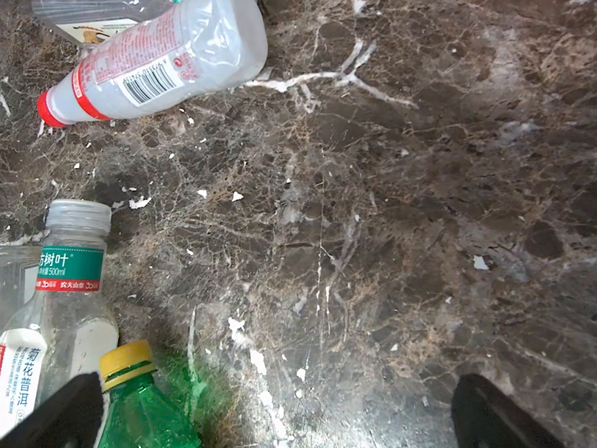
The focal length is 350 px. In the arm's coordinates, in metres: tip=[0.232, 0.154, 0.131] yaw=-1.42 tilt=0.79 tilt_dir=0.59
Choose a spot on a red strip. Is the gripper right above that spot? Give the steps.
Red strip: pixel (87, 106)
Spot straight below the gripper: (354, 334)
Offset right in the image ≈ -0.181 m
Offset up in the image ≈ 0.146 m
Image right, in the arm's axes = (cos(yaw), sin(yaw)) = (cos(-1.42), sin(-1.42)) = (0.150, -0.989)
Image up, in the arm's axes = (-sin(yaw), cos(yaw)) = (0.989, 0.150)
Move = offset right × image right + offset up × image up = -0.181 × (0.150, -0.989) + 0.146 × (0.989, 0.150) = (0.117, 0.201) m
Goal = tip + move = (0.232, 0.154) + (0.117, 0.201) = (0.349, 0.355) m
Distance to move = √(0.117² + 0.201²) = 0.233 m
Lined up (within 0.02 m)? 0.233 ≥ 0.02, so no
